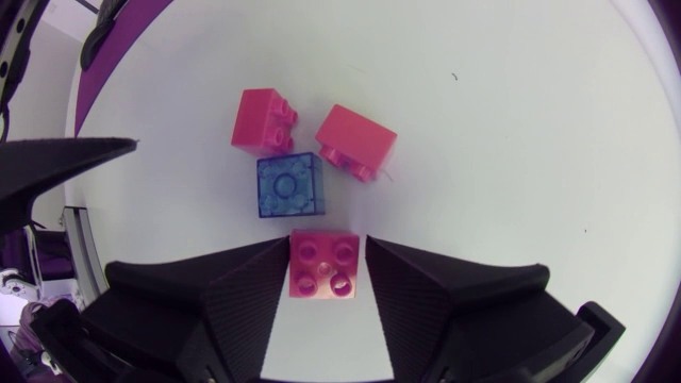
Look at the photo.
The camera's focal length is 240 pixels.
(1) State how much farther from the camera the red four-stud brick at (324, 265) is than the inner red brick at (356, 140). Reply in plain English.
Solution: It's 2.7 cm farther away.
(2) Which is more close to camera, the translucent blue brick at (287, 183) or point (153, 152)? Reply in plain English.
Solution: It's the translucent blue brick at (287, 183).
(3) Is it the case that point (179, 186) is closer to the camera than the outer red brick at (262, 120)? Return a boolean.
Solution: false
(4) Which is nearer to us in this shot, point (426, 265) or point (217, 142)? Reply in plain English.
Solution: Point (426, 265), by the look of it.
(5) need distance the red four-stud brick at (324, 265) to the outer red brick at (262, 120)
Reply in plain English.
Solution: roughly 8.3 cm
